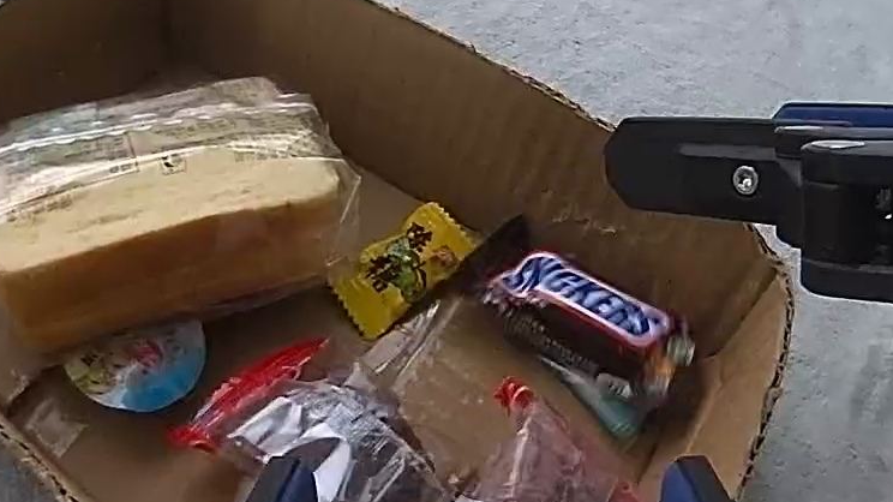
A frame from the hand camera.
Direction check: does moving the cardboard box at pixel (455,107) to the round jelly cup at pixel (137,364) mean going left or right in the image?
left
To get to the cardboard box at pixel (455,107), does the round jelly cup at pixel (137,364) need to travel up or down in the frame?
up
To put the wrapped bread loaf at pixel (155,201) where the yellow candy at pixel (401,263) is, should it go right or left in the photo?
right
In the image, should the yellow candy at pixel (401,263) move up or down to reach the round jelly cup at pixel (137,364)?
down
vertically in the picture, does the wrapped bread loaf at pixel (155,201) go down or up to reach the cardboard box at pixel (455,107)?
up
Based on the image, is the yellow candy at pixel (401,263) more than 0.99 centimetres across? Reply YES or NO.
YES.
